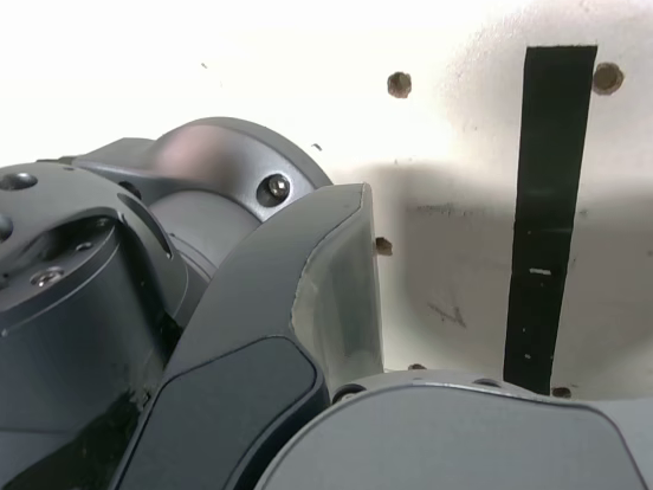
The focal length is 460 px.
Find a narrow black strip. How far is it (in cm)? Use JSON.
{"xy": [557, 73], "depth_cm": 14.1}
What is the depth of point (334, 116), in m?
0.171
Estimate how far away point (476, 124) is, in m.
0.156
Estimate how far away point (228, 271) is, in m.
0.088
